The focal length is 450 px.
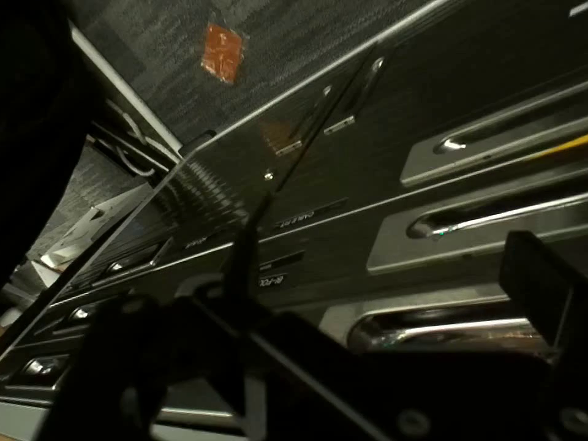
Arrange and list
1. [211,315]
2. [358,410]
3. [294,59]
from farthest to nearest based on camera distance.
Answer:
[294,59], [211,315], [358,410]

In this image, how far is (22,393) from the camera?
578mm

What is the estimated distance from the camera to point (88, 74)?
66.82 inches

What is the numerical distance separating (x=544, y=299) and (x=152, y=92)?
176.2 cm

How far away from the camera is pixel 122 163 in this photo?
204.4cm

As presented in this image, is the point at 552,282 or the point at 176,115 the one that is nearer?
the point at 552,282

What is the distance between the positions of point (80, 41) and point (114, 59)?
13.2cm

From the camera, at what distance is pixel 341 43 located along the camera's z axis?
51.18 inches

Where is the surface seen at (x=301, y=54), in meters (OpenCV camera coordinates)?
(0.024, -0.507, 1.371)

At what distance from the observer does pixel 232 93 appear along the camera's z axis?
1572 mm

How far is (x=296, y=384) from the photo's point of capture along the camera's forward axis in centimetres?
8.5

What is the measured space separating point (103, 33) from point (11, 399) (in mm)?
1381

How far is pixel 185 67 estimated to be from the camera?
5.146ft

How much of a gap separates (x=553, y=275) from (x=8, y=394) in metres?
0.698

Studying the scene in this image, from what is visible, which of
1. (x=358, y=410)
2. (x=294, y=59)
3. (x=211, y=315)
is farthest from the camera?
(x=294, y=59)

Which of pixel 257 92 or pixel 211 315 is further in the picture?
pixel 257 92

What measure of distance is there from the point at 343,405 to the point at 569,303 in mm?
82

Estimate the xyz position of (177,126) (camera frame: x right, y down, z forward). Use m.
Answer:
(-0.457, -0.371, 1.781)

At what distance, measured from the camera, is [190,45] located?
1499 mm

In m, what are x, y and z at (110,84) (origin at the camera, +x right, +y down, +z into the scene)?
(-0.703, -0.523, 1.739)

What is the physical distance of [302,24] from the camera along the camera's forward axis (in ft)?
4.282

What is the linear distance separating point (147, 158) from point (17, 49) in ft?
2.097
